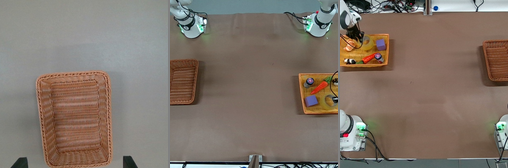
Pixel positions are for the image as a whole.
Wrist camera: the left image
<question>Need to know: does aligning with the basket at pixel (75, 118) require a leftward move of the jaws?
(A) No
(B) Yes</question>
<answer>B</answer>
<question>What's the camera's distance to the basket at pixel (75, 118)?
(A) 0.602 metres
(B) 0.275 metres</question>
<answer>A</answer>
